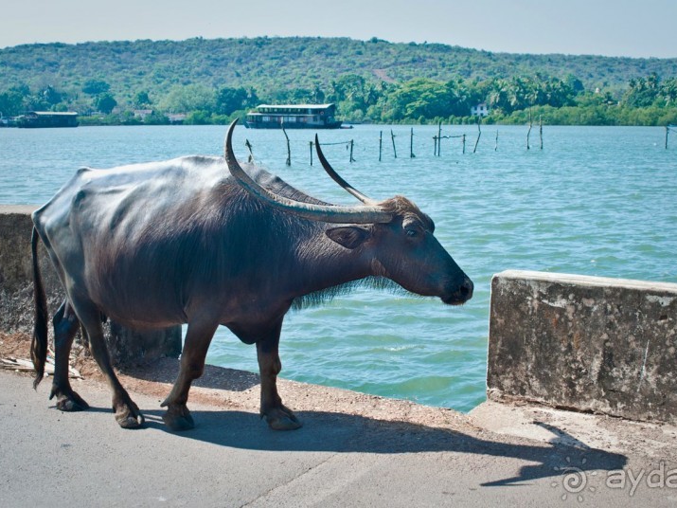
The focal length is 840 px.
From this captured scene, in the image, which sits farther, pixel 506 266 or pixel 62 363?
pixel 506 266

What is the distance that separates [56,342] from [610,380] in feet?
13.2

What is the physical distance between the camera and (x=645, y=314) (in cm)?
543

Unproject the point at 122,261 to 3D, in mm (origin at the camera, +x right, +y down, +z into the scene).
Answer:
(-1474, 48, 5747)

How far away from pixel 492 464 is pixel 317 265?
64.4 inches

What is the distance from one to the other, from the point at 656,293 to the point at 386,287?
68.8 inches

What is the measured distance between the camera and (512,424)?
221 inches

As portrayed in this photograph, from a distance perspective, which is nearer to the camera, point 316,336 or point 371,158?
point 316,336

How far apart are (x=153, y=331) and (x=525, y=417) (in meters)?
3.29

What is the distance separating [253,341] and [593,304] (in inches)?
90.5

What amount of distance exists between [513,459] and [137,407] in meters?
2.73

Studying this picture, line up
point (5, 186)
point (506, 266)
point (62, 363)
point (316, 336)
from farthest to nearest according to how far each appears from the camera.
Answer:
1. point (5, 186)
2. point (506, 266)
3. point (316, 336)
4. point (62, 363)

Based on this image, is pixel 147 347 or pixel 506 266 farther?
pixel 506 266

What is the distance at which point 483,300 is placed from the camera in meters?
16.9

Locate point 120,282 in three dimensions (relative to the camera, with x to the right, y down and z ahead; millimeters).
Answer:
(-1496, 198, 5782)

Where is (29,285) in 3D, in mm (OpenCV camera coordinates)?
(-2791, 287, 7623)

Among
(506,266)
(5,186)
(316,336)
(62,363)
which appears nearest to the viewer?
(62,363)

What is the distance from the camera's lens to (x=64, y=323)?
6366 mm

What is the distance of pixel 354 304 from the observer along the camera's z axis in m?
16.5

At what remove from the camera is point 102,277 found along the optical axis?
5.84 m

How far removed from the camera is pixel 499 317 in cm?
592

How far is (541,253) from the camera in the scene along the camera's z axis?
2326cm

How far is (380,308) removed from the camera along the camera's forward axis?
16.2 meters
